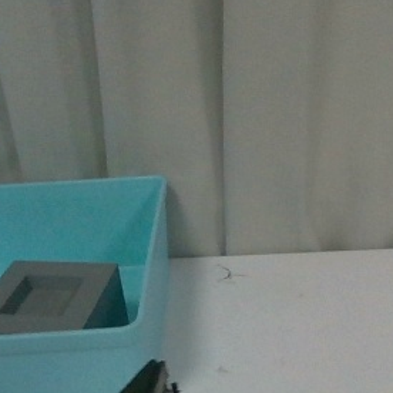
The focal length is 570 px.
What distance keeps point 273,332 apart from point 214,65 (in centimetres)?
24.6

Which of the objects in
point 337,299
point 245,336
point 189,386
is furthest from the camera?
point 337,299

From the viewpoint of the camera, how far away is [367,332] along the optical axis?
0.487 metres

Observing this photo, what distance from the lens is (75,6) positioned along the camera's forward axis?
0.505 metres

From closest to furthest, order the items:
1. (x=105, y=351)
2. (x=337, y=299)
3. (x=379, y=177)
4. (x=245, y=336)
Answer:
(x=105, y=351) → (x=245, y=336) → (x=337, y=299) → (x=379, y=177)

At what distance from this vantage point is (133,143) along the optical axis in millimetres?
557

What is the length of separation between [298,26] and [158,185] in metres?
0.199

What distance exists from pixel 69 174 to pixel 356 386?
0.339 m

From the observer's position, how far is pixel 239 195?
22.72 inches

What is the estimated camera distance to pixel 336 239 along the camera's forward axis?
0.614 meters

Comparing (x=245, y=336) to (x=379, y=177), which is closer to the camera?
(x=245, y=336)

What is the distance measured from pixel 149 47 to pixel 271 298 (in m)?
0.256

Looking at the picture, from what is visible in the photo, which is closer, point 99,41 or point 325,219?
point 99,41

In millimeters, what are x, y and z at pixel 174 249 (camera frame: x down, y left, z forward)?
(58, 23, 618)

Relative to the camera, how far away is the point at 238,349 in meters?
0.481

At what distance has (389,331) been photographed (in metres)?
0.487

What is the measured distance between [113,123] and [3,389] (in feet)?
0.854

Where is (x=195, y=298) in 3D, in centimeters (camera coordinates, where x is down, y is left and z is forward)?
(10.0, 0.0, 55.0)

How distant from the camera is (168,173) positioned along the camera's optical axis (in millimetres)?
572

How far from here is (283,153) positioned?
1.802 feet

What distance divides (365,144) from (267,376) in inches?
9.79

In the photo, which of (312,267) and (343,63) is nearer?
(343,63)

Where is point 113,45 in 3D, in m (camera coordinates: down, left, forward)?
(-0.129, 0.070, 0.506)
